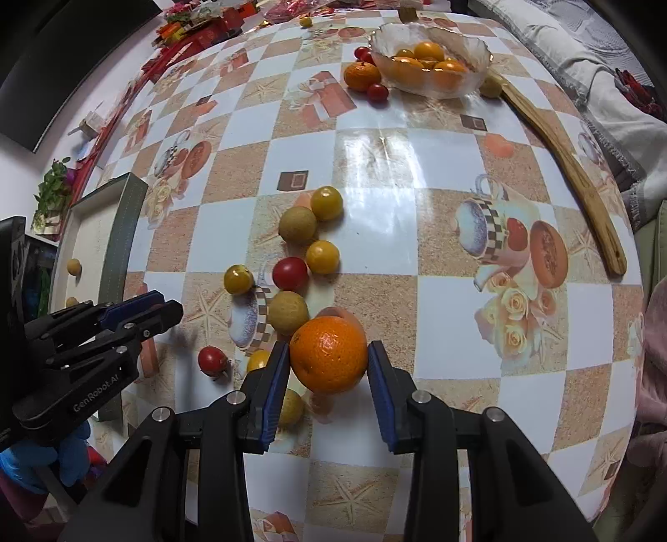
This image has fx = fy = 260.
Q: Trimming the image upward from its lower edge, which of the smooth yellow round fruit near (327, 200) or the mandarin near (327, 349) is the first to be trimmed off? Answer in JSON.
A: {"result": "the mandarin"}
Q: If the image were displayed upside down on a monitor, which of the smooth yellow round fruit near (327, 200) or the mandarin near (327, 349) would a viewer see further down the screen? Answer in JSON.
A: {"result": "the smooth yellow round fruit"}
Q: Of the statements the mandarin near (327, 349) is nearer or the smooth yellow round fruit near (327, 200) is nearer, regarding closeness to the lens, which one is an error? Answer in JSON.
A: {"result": "the smooth yellow round fruit is nearer"}
